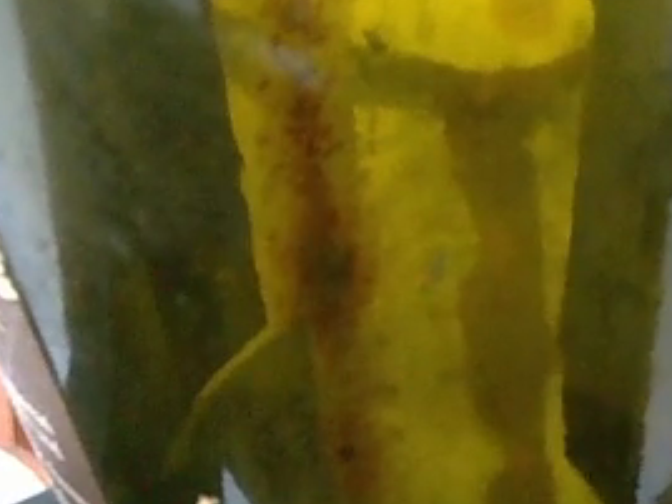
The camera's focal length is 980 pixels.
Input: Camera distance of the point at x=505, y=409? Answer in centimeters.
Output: 6.1 cm
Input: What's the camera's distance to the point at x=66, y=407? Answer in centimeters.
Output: 7.0 cm
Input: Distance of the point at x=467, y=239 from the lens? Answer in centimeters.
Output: 5.6 cm
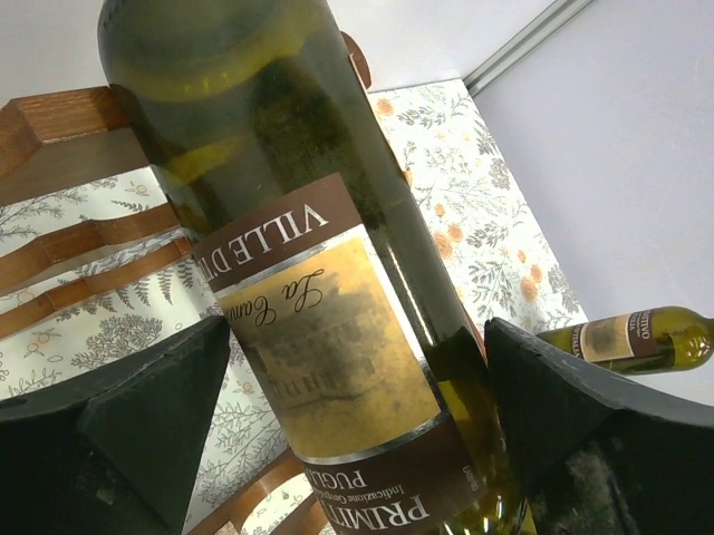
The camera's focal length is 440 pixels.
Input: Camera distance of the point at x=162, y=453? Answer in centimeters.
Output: 10.0 cm
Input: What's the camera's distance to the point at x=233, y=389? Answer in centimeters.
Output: 38.8 cm
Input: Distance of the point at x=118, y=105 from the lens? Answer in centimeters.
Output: 13.8 cm
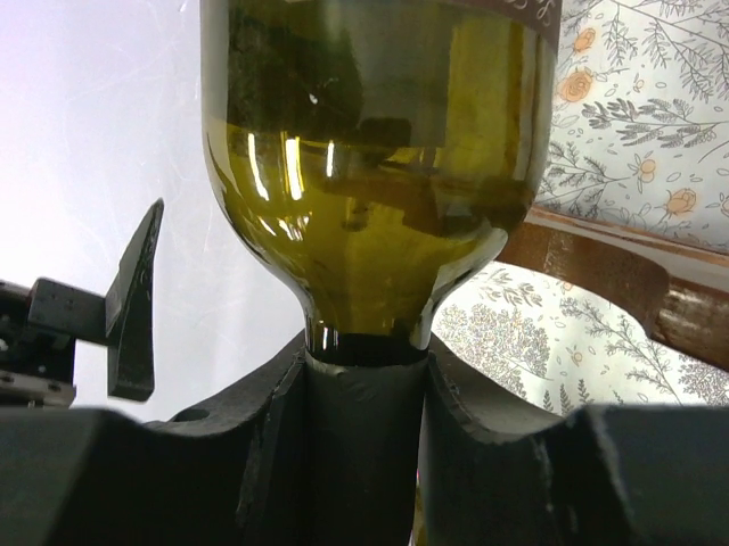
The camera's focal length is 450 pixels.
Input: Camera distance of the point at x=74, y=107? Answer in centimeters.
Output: 51.7 cm
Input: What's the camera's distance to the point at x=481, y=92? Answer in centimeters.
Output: 8.6 cm
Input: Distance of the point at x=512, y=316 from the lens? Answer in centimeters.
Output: 44.6 cm
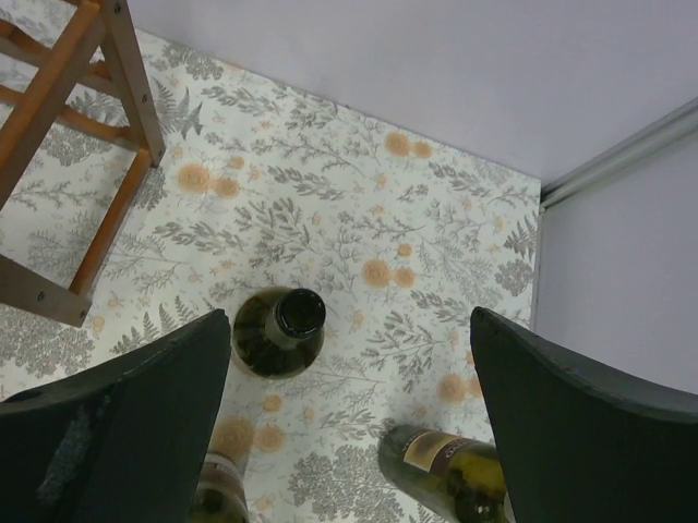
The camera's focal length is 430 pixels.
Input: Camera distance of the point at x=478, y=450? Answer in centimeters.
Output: 36.0 cm
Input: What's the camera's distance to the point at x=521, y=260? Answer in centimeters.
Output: 64.9 cm
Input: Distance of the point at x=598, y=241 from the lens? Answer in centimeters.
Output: 59.2 cm
